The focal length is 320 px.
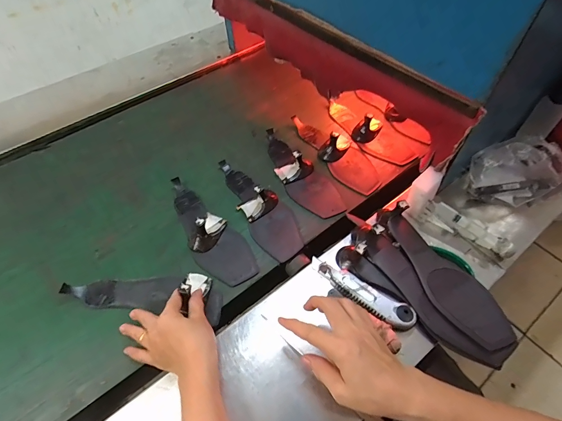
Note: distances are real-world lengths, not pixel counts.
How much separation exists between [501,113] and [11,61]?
179.6 cm

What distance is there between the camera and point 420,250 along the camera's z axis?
50.8cm

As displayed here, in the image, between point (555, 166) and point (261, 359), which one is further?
point (555, 166)

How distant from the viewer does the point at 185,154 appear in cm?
68.0

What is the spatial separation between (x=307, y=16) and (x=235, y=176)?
0.322 m

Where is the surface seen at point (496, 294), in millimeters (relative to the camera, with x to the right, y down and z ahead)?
(893, 348, 1344)

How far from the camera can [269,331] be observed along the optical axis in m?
0.454

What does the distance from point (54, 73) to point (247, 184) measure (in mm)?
1397

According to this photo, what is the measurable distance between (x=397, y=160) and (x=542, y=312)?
3.646 ft

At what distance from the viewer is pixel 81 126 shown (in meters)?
0.744

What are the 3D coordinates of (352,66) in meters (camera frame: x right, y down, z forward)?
(0.122, -0.244, 0.551)

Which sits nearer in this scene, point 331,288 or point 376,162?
point 331,288

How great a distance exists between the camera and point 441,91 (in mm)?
459

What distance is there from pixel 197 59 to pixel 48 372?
0.781 m

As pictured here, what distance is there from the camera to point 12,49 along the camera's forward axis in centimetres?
135.6

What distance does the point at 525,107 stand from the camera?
0.630 m

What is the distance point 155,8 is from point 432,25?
1.632m

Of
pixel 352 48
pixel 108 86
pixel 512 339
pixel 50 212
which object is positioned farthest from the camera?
pixel 108 86

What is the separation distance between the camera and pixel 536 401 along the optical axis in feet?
3.650

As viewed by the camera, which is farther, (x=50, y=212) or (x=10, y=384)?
(x=50, y=212)

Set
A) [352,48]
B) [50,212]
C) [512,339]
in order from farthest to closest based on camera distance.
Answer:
[50,212] > [352,48] > [512,339]

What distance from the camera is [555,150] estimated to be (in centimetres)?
52.8

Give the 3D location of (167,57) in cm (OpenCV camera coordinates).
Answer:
(-31.5, -42.6, 90.0)
